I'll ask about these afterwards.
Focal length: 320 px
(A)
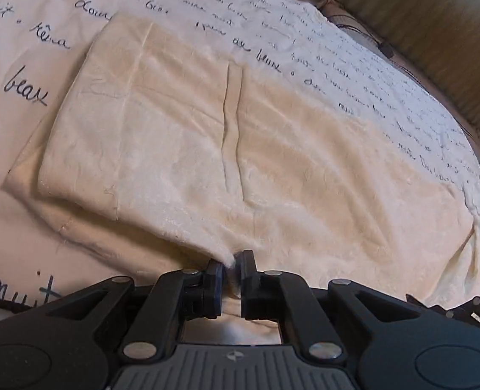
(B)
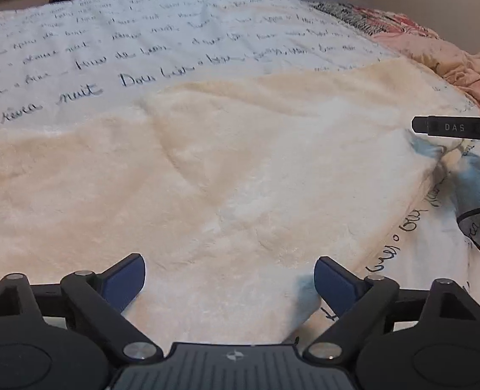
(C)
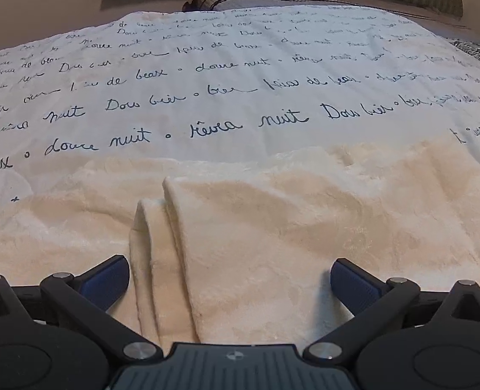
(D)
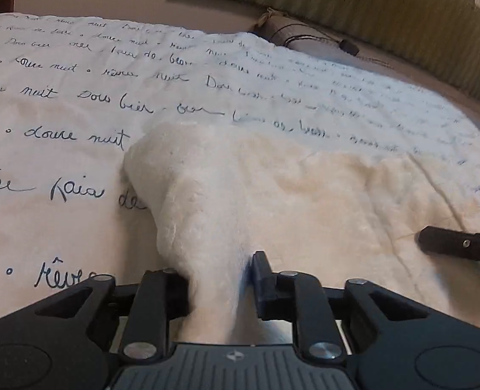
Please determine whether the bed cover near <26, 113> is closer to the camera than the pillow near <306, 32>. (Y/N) Y
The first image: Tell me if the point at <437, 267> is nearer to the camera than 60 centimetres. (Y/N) Y
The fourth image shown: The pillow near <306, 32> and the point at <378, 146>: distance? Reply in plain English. Roughly 80.6 centimetres in a straight line.
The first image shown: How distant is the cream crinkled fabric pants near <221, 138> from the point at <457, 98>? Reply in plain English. Roughly 204.9 centimetres.
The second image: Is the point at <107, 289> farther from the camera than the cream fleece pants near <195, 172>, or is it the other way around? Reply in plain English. That's the cream fleece pants near <195, 172>.
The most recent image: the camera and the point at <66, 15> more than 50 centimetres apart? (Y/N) Y
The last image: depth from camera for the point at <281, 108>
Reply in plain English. Somewhere near 38.6 centimetres.
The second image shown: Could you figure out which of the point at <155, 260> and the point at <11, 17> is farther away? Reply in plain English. The point at <11, 17> is the farther one.
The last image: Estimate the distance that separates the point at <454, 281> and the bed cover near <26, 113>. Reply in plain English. Estimated: 39.4 centimetres.
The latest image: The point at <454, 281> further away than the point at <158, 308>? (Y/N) Y
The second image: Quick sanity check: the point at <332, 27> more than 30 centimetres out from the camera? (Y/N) Y
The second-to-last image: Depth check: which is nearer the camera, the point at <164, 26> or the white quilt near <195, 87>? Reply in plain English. The white quilt near <195, 87> is closest.
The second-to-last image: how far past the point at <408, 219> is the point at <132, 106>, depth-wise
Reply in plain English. Just about 10.4 centimetres.
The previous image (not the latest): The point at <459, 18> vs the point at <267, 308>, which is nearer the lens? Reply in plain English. The point at <267, 308> is closest.
